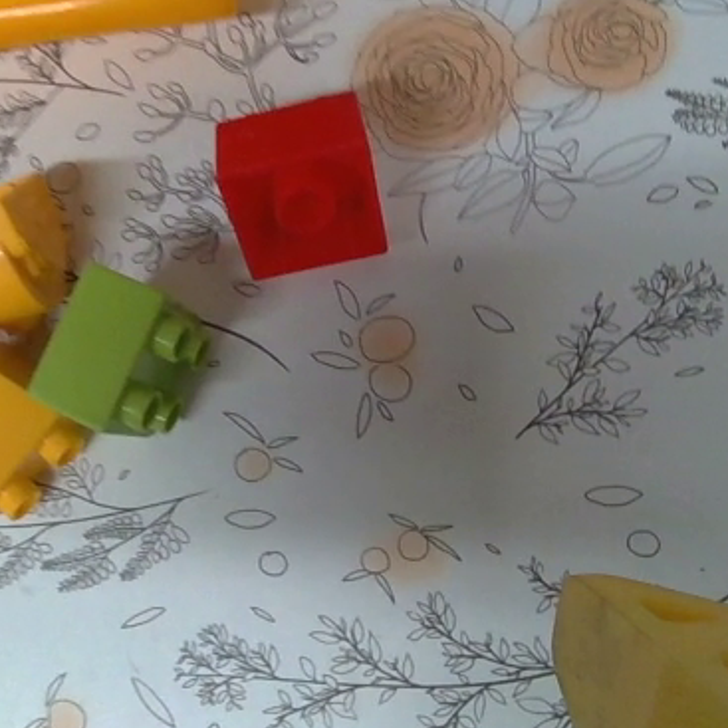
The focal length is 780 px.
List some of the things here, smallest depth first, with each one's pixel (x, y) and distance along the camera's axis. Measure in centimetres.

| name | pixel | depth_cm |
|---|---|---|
| green toy block | [121, 356] | 15.8 |
| red toy block | [298, 187] | 16.1 |

